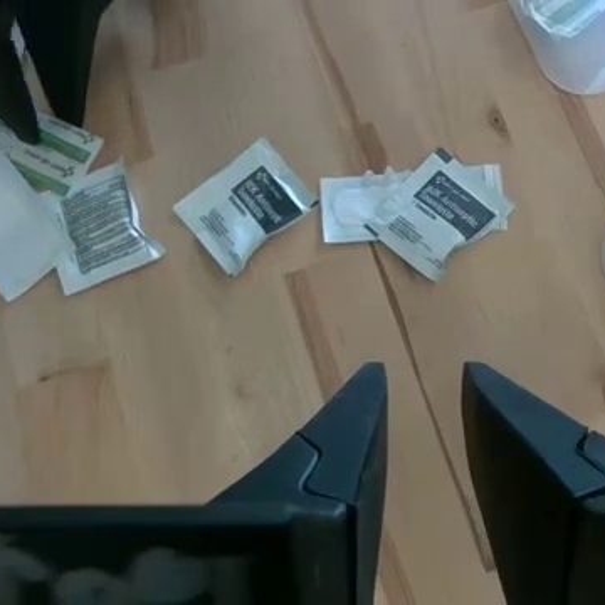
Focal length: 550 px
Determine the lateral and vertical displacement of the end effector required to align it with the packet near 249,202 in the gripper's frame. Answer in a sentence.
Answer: The planar move that aligns the end effector with the packet near 249,202 is 7.6 cm to the left and 0.6 cm up.
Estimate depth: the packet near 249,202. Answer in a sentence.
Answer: The camera is separated from the packet near 249,202 by 26.7 cm.
